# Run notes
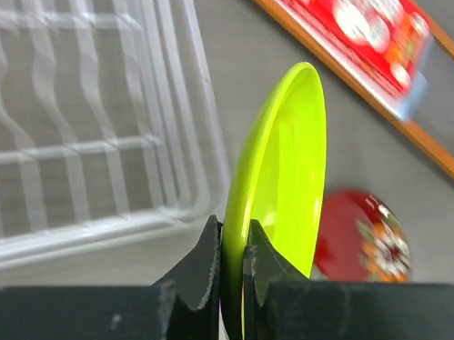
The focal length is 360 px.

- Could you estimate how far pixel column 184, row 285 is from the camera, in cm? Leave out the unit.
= 7.9
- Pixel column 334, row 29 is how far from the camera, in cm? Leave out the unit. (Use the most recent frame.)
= 39.1
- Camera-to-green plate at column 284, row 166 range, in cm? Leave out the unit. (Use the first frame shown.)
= 21.7
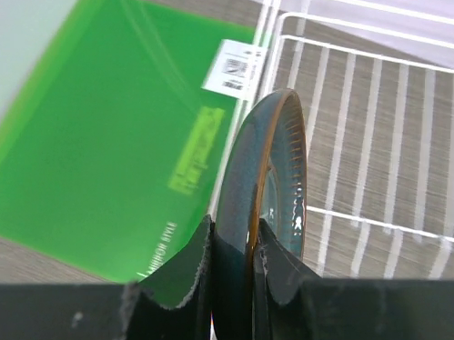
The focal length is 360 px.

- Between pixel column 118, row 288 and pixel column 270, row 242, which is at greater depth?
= pixel column 270, row 242
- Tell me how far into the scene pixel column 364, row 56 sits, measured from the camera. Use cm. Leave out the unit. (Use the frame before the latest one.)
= 40.1
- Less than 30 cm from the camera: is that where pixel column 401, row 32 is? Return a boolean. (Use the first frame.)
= False
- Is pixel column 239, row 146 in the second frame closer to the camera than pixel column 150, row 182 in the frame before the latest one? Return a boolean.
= True
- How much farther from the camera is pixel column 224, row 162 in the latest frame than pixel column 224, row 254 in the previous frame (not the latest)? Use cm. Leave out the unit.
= 26.4
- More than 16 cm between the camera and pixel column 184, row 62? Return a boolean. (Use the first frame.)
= True
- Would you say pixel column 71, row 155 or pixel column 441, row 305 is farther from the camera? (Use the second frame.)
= pixel column 71, row 155
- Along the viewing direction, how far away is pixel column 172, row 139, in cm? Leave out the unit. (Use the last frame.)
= 38.7
